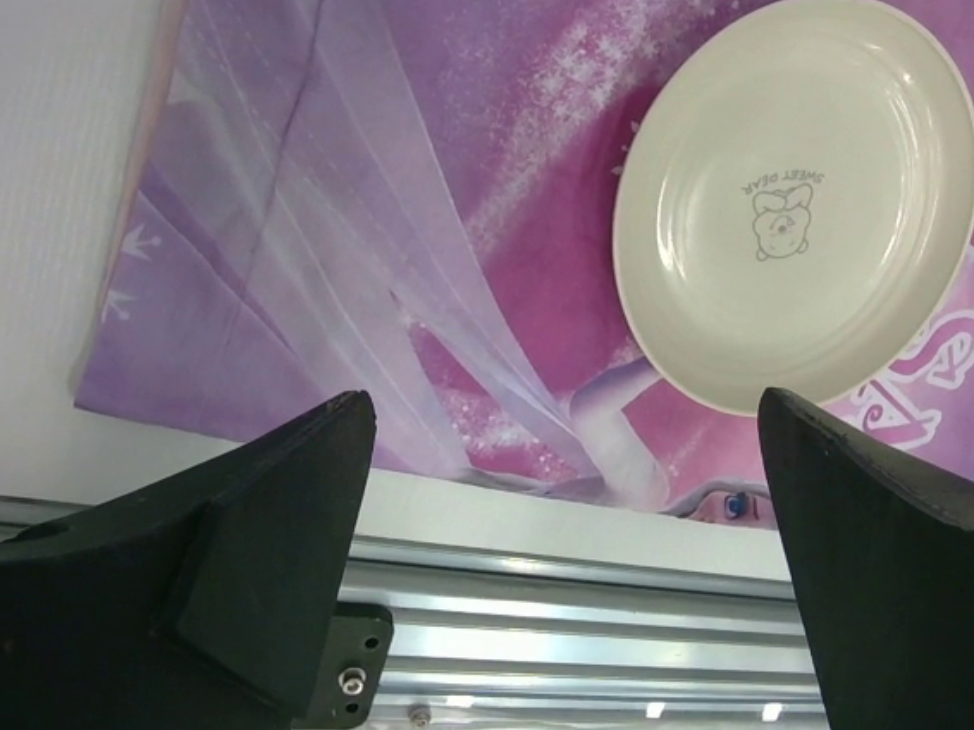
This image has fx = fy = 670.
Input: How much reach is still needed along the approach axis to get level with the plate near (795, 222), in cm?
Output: 17.4
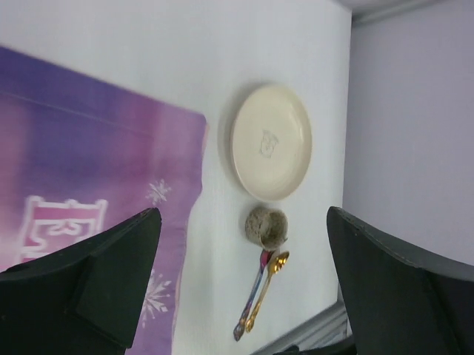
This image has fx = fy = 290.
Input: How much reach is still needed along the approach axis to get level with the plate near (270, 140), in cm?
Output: 29.4
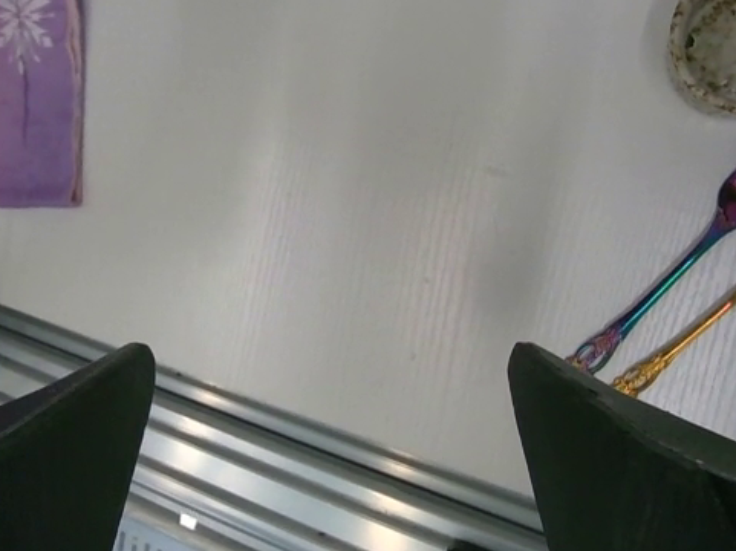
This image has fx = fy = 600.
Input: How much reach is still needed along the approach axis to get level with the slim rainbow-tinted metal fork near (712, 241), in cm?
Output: 11.6
